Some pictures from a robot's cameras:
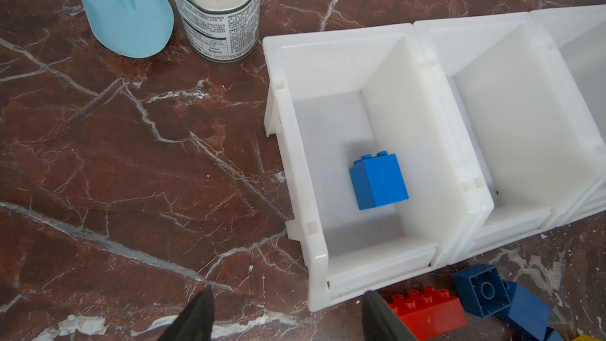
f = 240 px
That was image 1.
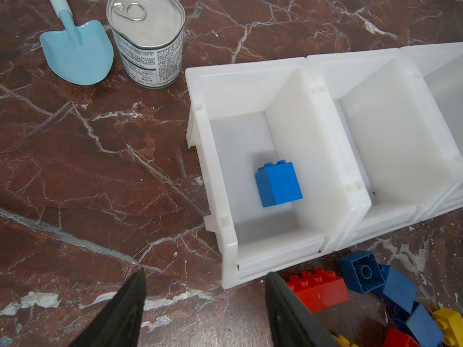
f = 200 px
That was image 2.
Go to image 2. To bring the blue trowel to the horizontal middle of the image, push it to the right.
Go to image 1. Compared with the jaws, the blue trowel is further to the left in the image.
